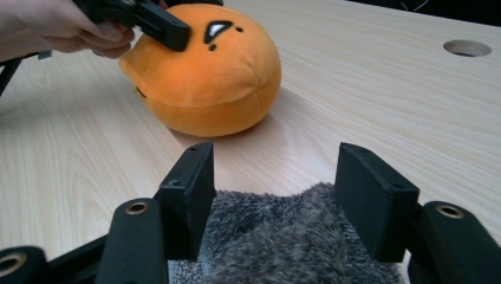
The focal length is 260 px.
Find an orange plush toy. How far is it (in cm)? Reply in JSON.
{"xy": [207, 85], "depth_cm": 19.4}
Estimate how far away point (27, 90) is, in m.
0.383
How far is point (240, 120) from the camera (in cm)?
21.8
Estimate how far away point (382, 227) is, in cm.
6.9
